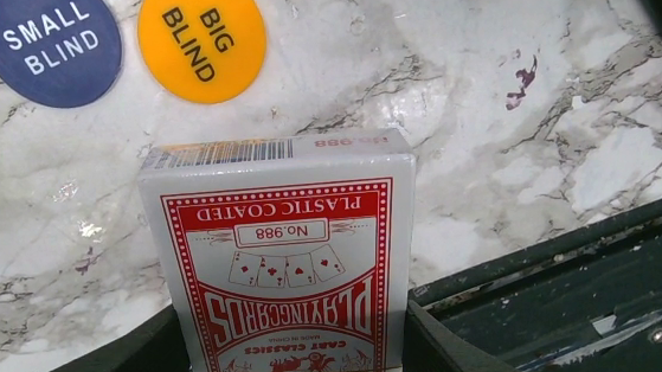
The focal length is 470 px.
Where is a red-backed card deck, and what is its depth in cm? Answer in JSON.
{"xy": [283, 233], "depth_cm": 11.6}
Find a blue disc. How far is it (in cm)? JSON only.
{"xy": [46, 31], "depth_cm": 16.9}
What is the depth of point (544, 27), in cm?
20.9
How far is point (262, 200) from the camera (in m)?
0.11
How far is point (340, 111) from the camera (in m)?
0.21
